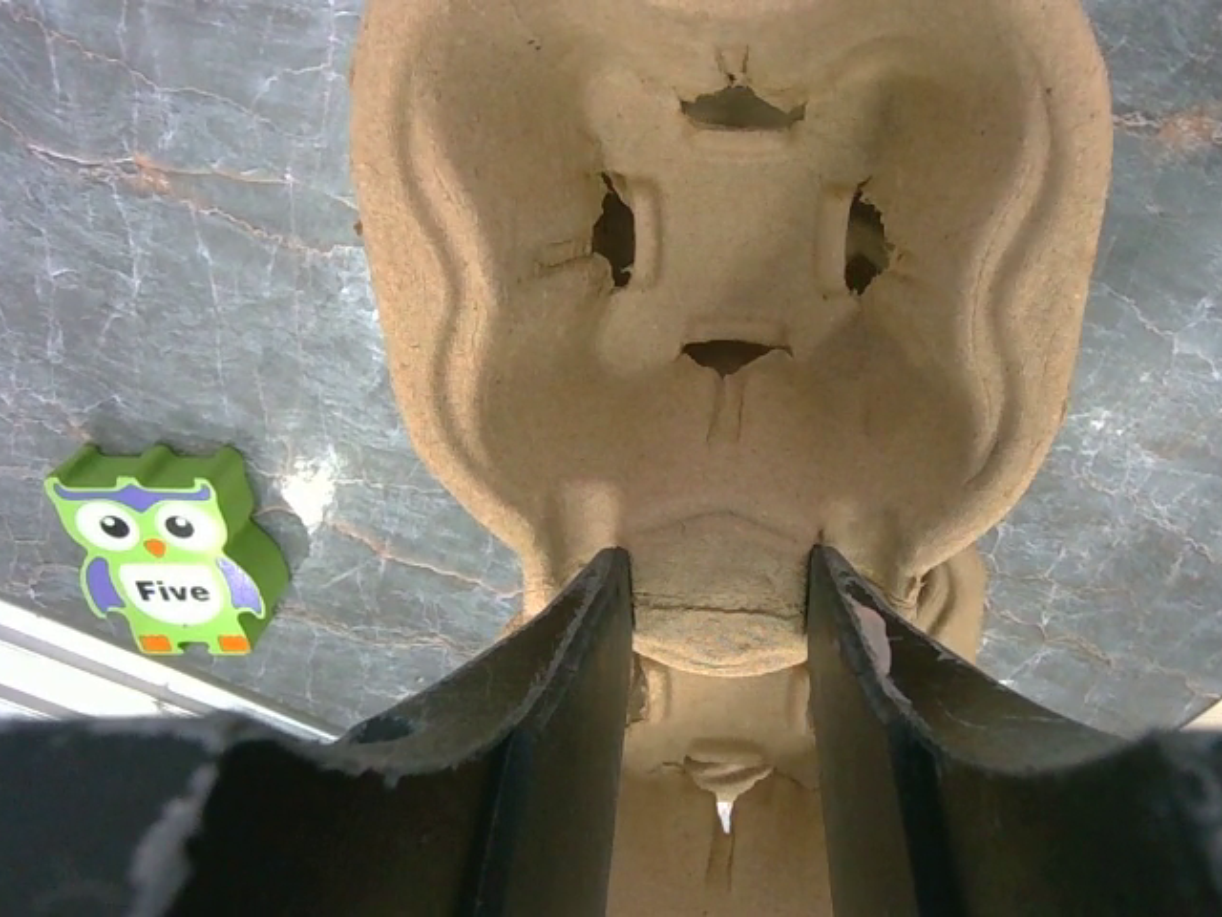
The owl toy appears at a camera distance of 25.2 centimetres.
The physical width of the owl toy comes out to 5.5 centimetres.
